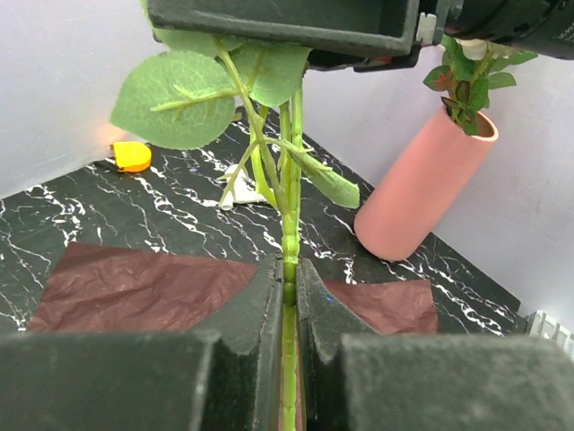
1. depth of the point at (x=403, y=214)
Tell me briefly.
The point at (x=403, y=214) lies at roughly 62 centimetres from the camera.
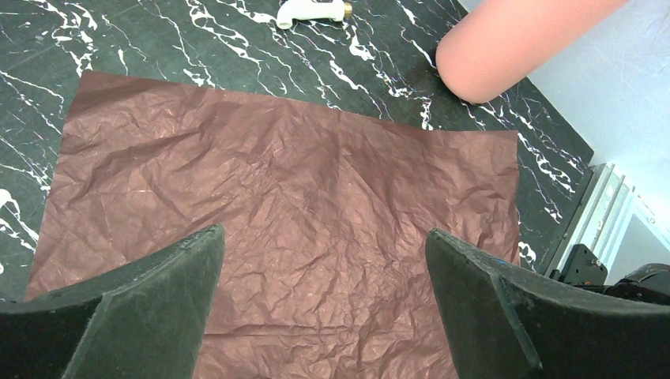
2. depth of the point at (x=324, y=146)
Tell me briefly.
The point at (x=324, y=146) lies at roughly 43 centimetres from the camera.
